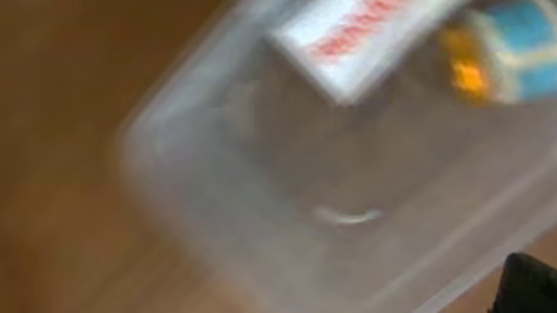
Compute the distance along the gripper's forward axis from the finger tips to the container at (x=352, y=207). Still 18.4 centimeters.
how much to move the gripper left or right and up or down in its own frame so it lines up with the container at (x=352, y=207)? It's 7.0 centimeters right and 12.8 centimeters down in the gripper's frame.
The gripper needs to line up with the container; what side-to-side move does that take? Just about 7.0 centimeters right.
